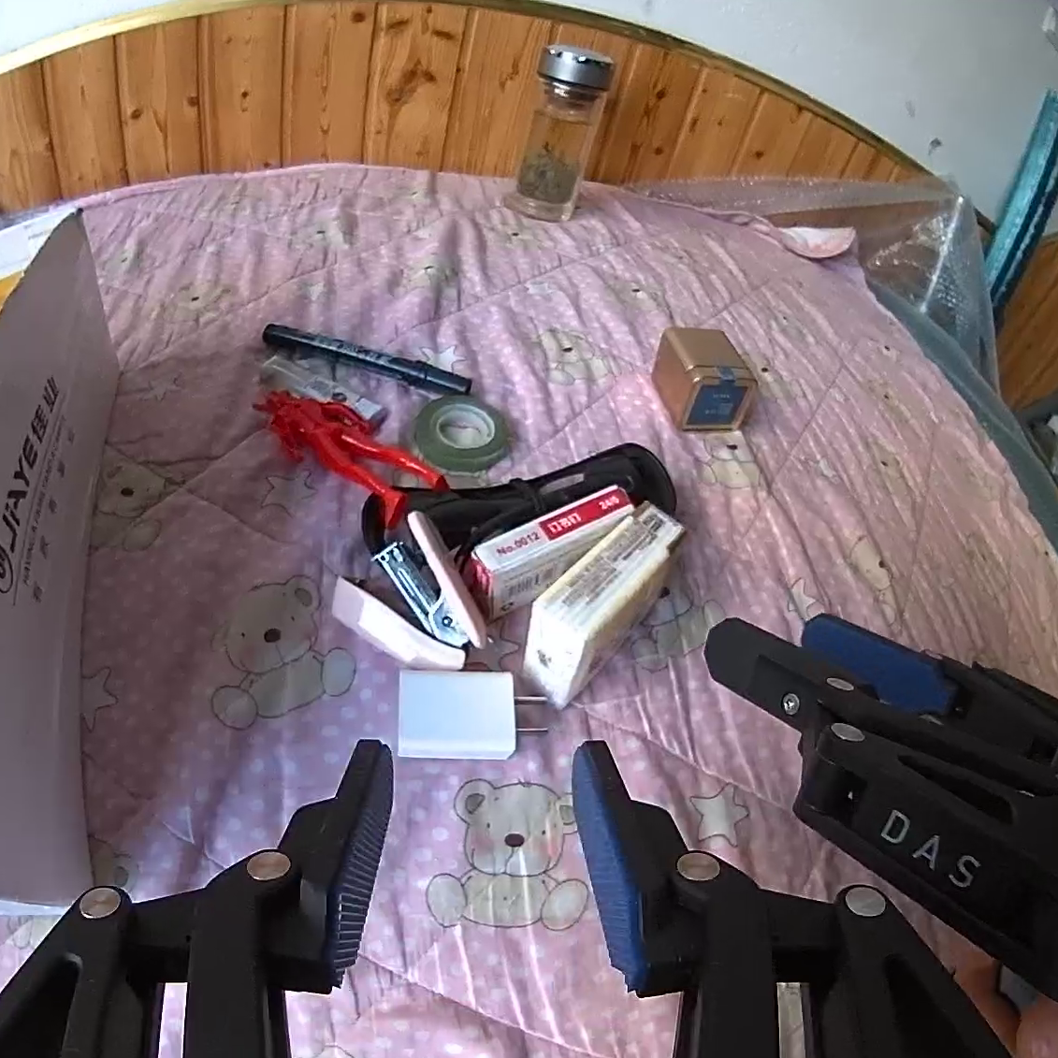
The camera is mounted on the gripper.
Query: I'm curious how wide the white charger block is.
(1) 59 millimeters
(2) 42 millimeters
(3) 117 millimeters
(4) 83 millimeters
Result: (2)
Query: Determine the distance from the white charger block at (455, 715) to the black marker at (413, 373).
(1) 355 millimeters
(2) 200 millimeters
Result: (2)
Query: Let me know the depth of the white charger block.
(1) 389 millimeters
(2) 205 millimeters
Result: (2)
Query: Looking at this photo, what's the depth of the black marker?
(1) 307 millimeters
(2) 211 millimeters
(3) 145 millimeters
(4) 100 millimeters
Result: (1)
